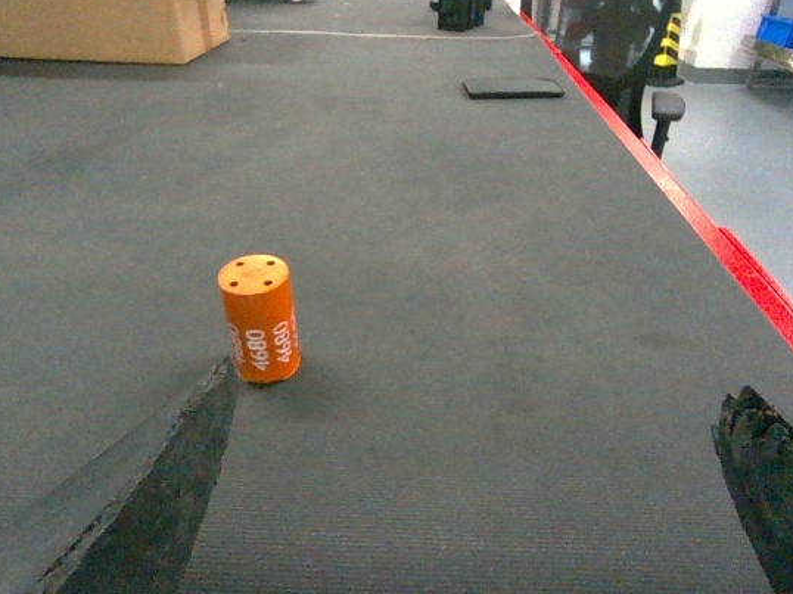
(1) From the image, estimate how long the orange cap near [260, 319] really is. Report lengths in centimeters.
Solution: 8.8 centimeters
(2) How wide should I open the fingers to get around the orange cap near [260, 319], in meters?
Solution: 0.043 meters
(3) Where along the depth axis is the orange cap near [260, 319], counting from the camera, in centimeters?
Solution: 37.3 centimeters
